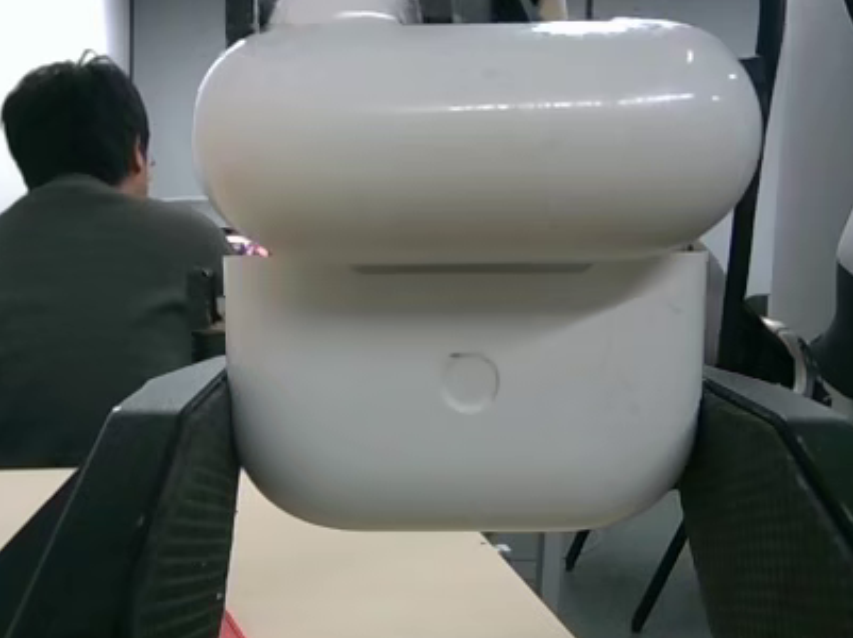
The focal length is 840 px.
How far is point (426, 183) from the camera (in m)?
0.07
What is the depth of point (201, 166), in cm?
7.5
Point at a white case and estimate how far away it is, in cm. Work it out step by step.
Position in the image: (473, 373)
Edge pixels: (408, 528), (496, 25)
Size in the image = √((496 - 408)² + (528 - 25)²) = 511 px
Physical size ≈ 5.1 cm
Distance = focal length · physical size / size in the image = 840 · 5.1 / 511 = 8.4 cm
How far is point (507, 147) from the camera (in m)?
0.07
